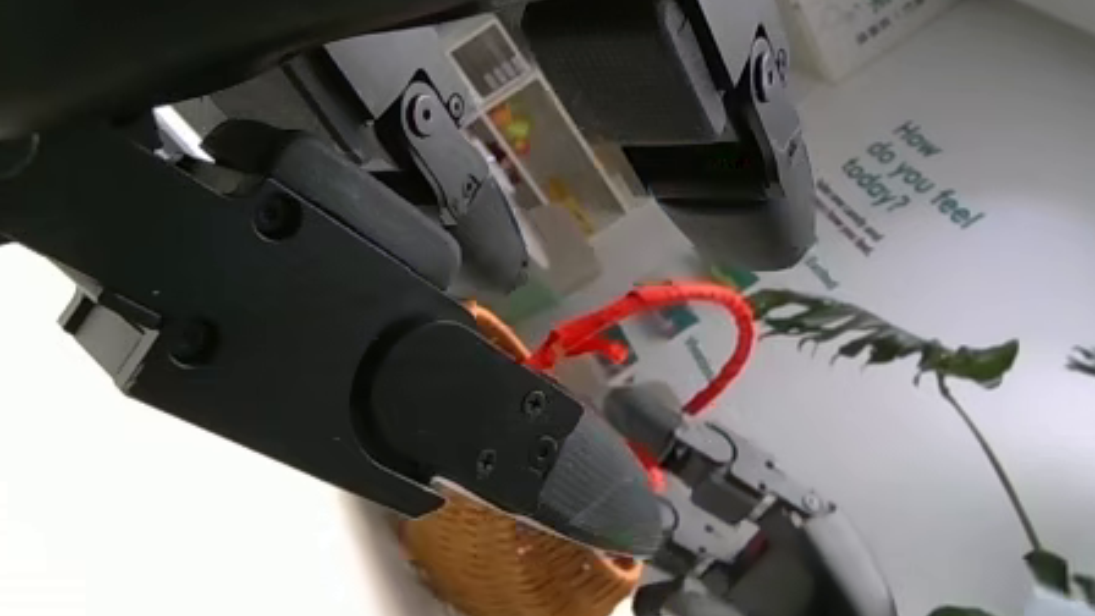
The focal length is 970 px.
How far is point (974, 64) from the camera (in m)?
3.954
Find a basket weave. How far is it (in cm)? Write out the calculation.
Position in the image: (521, 580)
Edge pixels: (404, 533), (612, 612)
Size in pixels = sqrt((612 - 404)^2 + (612 - 533)^2) = 222 px
Physical size ≈ 11.3 cm
Depth = focal length * physical size / size in pixels = 970 * 11.3 / 222 = 49.4 cm
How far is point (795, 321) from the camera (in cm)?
226.7
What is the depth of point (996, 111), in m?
3.726
